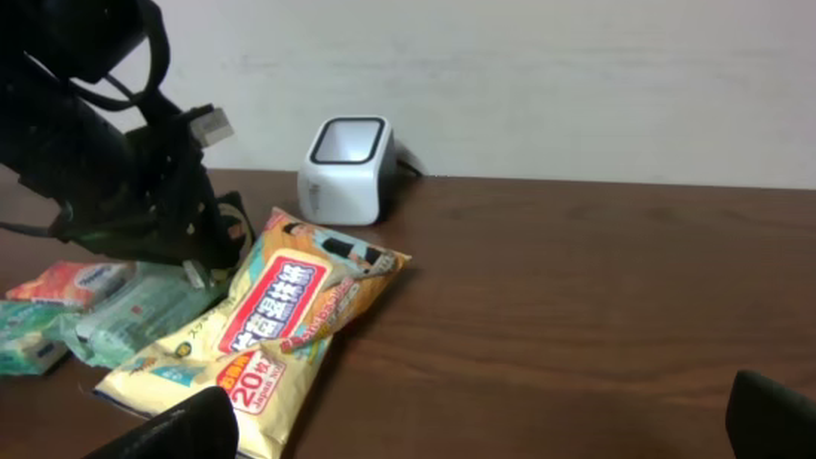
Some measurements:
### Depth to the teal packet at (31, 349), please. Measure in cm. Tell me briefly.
33.1cm from the camera.

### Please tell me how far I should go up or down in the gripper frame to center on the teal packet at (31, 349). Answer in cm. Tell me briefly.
The gripper should go 13.0cm down.

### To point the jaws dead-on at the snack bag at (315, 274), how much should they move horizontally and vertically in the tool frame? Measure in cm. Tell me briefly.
Shift 11.3cm left and 8.9cm down.

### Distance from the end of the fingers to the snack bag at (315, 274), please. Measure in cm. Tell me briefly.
The fingertips are 27.5cm from the snack bag at (315, 274).

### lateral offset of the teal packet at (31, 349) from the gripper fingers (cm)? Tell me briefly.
Should be 30.6cm left.

